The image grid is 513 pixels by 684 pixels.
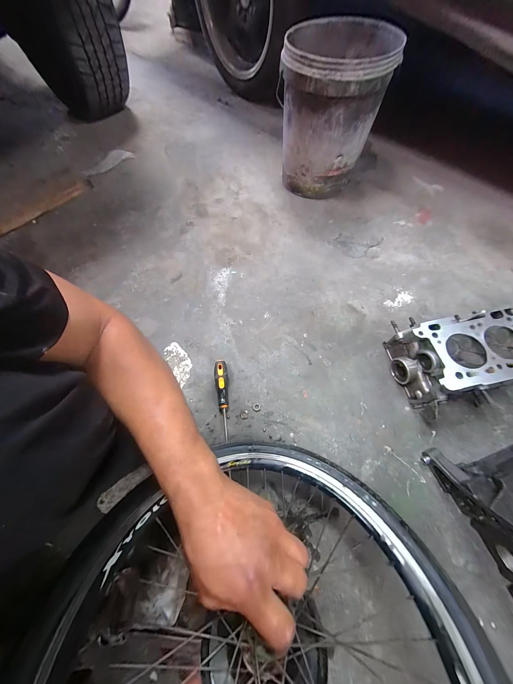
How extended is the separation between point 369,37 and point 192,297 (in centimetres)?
84.3

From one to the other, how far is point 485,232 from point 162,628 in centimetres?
122.9

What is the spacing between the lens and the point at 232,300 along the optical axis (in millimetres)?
617

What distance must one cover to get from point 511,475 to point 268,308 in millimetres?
565

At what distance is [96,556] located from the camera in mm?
268

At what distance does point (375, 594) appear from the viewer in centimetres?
36.7

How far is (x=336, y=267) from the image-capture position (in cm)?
65.0

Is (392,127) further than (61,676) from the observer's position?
Yes

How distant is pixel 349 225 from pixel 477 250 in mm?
378

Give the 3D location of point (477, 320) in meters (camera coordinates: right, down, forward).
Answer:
(0.451, -0.045, 0.443)

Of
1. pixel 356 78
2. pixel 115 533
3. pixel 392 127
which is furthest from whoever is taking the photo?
pixel 392 127

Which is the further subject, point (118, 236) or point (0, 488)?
point (118, 236)

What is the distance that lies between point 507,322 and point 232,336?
1.931ft

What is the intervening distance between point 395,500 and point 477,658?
0.21 m

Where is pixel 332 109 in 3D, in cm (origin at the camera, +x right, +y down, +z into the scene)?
(19.1, -58.2, 54.1)

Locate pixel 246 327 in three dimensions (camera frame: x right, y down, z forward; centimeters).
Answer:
(-2.8, -3.9, 58.1)

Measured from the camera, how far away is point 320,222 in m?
0.72

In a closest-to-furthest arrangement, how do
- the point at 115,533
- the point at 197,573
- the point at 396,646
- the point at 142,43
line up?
the point at 197,573 < the point at 115,533 < the point at 396,646 < the point at 142,43

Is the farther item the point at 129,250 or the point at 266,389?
the point at 129,250

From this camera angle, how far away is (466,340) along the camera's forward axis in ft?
1.42

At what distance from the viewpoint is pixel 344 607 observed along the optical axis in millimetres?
363

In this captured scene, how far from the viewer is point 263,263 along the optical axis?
66.3 cm

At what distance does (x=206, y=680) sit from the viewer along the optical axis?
21.6 cm
